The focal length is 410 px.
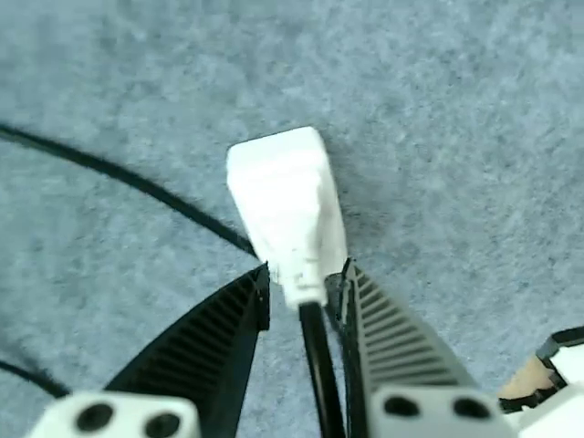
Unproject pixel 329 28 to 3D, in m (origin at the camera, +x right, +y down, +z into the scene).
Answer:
(0.011, -0.053, 0.115)

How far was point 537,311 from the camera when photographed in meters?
0.193

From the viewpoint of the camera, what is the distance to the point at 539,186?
0.507 ft

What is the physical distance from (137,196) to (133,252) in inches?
0.91

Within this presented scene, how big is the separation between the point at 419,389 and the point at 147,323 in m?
0.121

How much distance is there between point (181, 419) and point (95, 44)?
95mm

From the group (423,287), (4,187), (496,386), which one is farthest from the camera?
(496,386)

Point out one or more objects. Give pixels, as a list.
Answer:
- white two-prong plug [287,210]

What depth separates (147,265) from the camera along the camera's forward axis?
152 millimetres

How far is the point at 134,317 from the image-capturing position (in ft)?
0.539

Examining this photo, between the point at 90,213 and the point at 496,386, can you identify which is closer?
the point at 90,213

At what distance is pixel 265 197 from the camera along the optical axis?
0.117 m

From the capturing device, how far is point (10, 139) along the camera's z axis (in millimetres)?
120

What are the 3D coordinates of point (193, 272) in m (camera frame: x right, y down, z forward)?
(-0.037, 0.020, 0.156)

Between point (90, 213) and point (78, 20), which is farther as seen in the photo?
point (90, 213)

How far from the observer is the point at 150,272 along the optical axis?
15.3 cm

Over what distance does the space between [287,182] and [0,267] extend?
109mm

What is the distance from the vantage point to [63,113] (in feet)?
0.389
